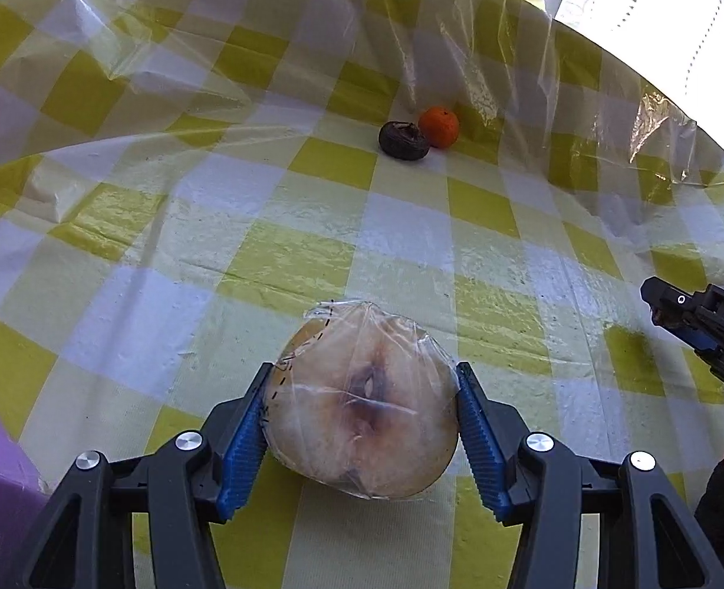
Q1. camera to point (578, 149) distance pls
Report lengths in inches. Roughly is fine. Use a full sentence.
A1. Point (578, 149) is at a depth of 12 in.

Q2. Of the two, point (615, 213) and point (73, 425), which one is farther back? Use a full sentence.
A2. Given point (615, 213) and point (73, 425), the farther one from the lens is point (615, 213).

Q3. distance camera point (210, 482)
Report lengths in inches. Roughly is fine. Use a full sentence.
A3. The depth at point (210, 482) is 3 in.

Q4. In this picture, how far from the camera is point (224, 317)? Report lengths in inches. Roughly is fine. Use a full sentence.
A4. Seen from the camera, point (224, 317) lies at a depth of 6 in.

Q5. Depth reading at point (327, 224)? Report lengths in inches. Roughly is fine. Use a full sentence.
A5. The depth of point (327, 224) is 8 in.

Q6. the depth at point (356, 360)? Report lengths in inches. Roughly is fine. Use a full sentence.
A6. The distance from the camera to point (356, 360) comes out to 4 in.

